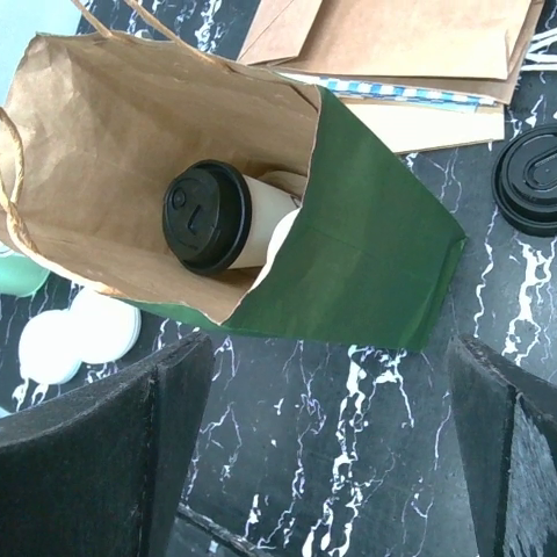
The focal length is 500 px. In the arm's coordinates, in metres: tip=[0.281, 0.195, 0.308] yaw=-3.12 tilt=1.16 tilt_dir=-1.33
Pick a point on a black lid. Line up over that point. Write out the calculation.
Black lid: pixel (551, 174)
Spot straight below the gripper: (498, 379)
Gap right in the image ≈ 0.057 m
Gap up in the image ≈ 0.154 m
Image right, in the arm's axes = (cos(yaw), sin(yaw)) = (cos(-3.12), sin(-3.12)) = (-1.000, -0.022)
Image up, in the arm's axes = (-sin(yaw), cos(yaw)) = (0.022, -1.000)
Move = gap right × image right + gap up × image up = 0.057 × (-1.000, -0.022) + 0.154 × (0.022, -1.000) = (-0.054, -0.155) m
New position = tip + move = (0.281, 0.195) + (-0.054, -0.155) = (0.227, 0.040) m
Length of the move = √((-0.054)² + (-0.155)²) = 0.164 m
Lined up already (within 0.02 m)? 0.164 ≥ 0.02, so no
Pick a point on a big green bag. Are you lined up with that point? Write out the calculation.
Big green bag: pixel (128, 107)
Spot straight below the gripper: (498, 379)
Gap right in the image ≈ -0.206 m
Gap up in the image ≈ 0.186 m
Image right, in the arm's axes = (cos(yaw), sin(yaw)) = (cos(-3.12), sin(-3.12)) = (-1.000, -0.022)
Image up, in the arm's axes = (-sin(yaw), cos(yaw)) = (0.022, -1.000)
Move = gap right × image right + gap up × image up = -0.206 × (-1.000, -0.022) + 0.186 × (0.022, -1.000) = (0.210, -0.181) m
New position = tip + move = (0.281, 0.195) + (0.210, -0.181) = (0.491, 0.014) m
Length of the move = √(0.210² + (-0.181)²) = 0.277 m
Lined up (within 0.02 m)? 0.277 ≥ 0.02, so no
